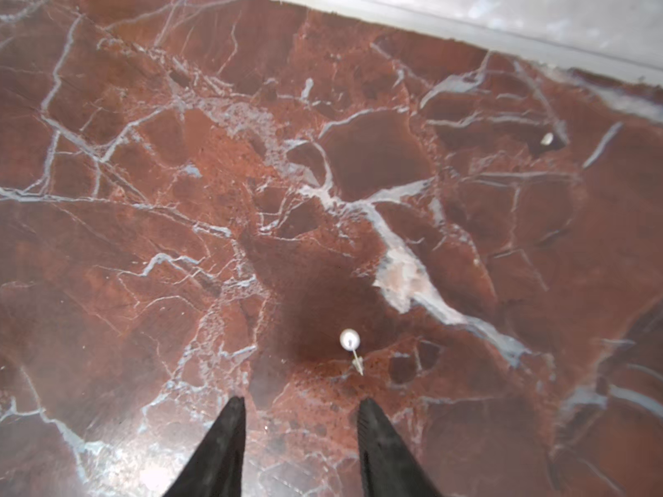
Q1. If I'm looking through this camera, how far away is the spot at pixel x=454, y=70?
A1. 131 mm

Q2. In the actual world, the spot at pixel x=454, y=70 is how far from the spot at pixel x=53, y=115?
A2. 199 mm

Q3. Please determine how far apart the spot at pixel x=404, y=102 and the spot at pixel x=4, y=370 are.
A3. 227 mm

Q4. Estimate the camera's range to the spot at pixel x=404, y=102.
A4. 130 mm

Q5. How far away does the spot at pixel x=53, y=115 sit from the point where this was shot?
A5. 130 mm

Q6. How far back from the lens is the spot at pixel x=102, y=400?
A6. 119 mm

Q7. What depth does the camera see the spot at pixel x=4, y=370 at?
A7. 119 mm

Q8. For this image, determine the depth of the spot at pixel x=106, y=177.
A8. 127 mm

